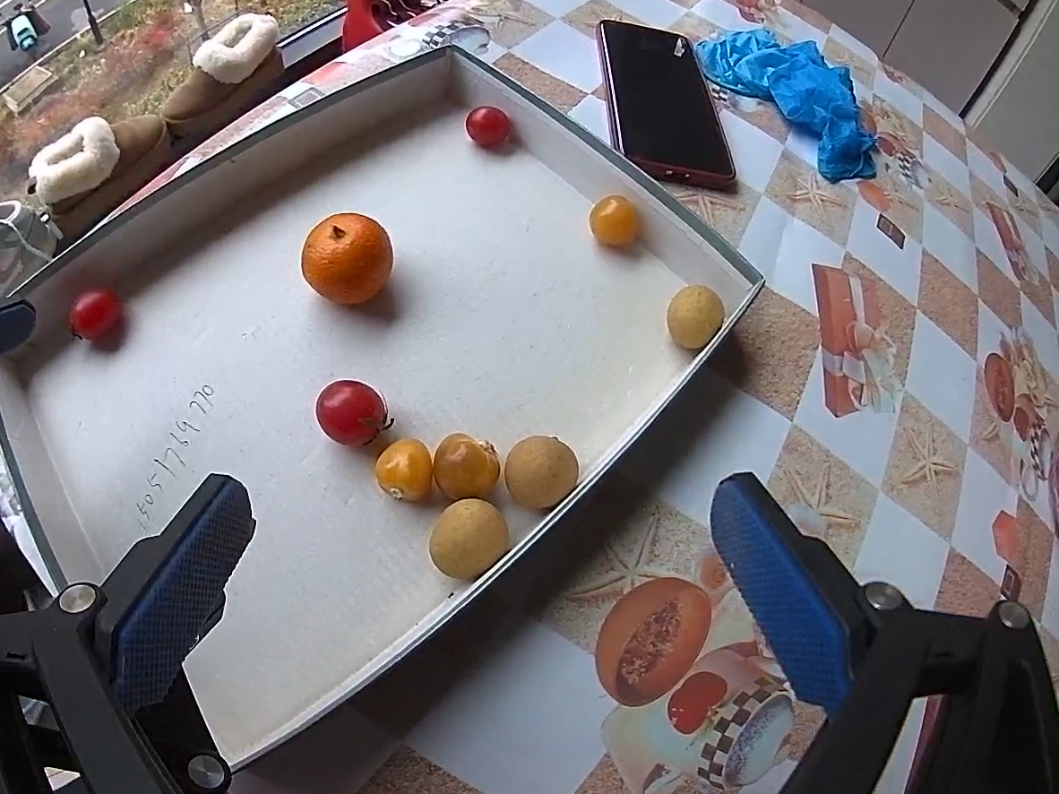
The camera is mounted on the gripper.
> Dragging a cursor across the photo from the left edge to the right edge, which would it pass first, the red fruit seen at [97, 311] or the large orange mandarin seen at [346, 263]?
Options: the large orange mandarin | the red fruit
the red fruit
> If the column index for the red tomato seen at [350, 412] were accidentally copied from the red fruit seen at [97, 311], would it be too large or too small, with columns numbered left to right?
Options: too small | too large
too small
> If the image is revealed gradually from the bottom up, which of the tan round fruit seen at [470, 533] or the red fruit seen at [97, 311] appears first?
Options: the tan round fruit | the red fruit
the tan round fruit
